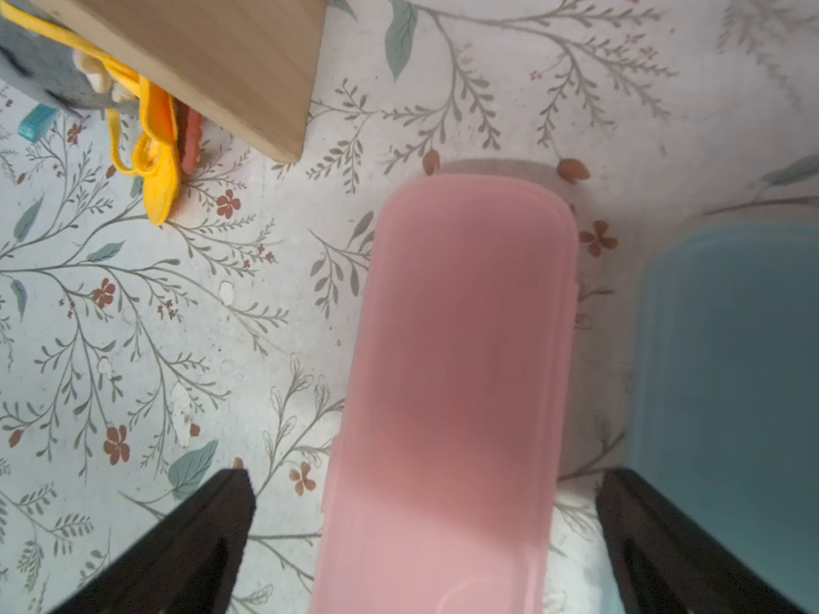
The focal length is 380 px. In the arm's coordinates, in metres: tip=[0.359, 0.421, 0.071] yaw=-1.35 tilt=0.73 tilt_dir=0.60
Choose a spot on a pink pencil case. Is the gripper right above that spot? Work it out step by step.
Pink pencil case: pixel (447, 447)
Going straight down, the gripper lands at: (469, 450)
Offset right in the image ≈ -0.008 m
Offset up in the image ≈ 0.000 m
Image right, in the arm's axes = (cos(yaw), sin(yaw)) = (cos(-1.35), sin(-1.35)) = (0.219, -0.976)
Image up, in the arm's axes = (-sin(yaw), cos(yaw)) = (0.976, 0.219)
Move = offset right * image right + offset up * image up = -0.008 * (0.219, -0.976) + 0.000 * (0.976, 0.219) = (-0.002, 0.008) m
New position = tip + move = (0.359, 0.421) + (-0.002, 0.008) = (0.357, 0.429) m
Distance to move = sqrt((-0.002)^2 + 0.008^2) = 0.008 m
Lined up (within 0.02 m)? 0.008 < 0.02, so yes
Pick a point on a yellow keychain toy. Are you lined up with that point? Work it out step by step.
Yellow keychain toy: pixel (154, 161)
Going straight down, the gripper lands at: (469, 450)
Offset right in the image ≈ -0.163 m
Offset up in the image ≈ 0.126 m
Image right, in the arm's axes = (cos(yaw), sin(yaw)) = (cos(-1.35), sin(-1.35)) = (0.219, -0.976)
Image up, in the arm's axes = (-sin(yaw), cos(yaw)) = (0.976, 0.219)
Move = offset right * image right + offset up * image up = -0.163 * (0.219, -0.976) + 0.126 * (0.976, 0.219) = (0.087, 0.187) m
New position = tip + move = (0.359, 0.421) + (0.087, 0.187) = (0.446, 0.608) m
Distance to move = sqrt(0.087^2 + 0.187^2) = 0.206 m
Lined up (within 0.02 m)? 0.206 >= 0.02, so no
